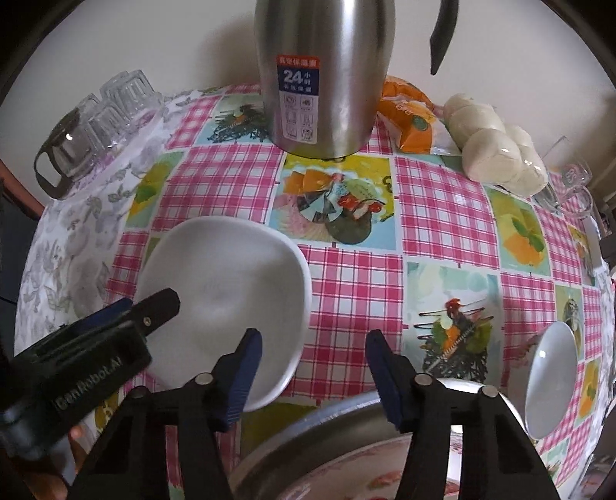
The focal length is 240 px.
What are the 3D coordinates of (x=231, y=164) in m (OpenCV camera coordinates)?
(-0.087, -0.117, 0.228)

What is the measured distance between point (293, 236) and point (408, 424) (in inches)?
6.59

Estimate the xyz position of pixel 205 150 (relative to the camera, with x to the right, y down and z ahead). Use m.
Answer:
(-0.129, -0.146, 0.237)

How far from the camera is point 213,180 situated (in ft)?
0.717

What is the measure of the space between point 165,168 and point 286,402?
0.284 meters

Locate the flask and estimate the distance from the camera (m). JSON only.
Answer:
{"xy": [323, 73], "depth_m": 0.136}

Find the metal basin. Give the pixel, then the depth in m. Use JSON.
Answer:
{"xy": [308, 423], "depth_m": 0.103}

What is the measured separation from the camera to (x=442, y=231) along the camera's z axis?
0.205 m

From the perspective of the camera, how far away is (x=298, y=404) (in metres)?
0.160

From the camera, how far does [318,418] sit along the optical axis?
0.104 m

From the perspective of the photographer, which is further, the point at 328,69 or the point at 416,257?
the point at 416,257

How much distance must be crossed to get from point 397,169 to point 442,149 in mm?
70

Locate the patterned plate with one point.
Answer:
(365, 477)

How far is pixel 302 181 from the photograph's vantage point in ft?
0.723

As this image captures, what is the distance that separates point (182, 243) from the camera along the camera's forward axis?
13.9 centimetres

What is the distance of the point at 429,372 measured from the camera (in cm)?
16.6

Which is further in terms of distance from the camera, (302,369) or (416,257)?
(416,257)

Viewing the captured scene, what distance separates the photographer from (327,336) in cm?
17.7

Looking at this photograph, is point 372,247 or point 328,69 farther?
point 372,247

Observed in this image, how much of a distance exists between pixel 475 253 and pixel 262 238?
8.12 inches
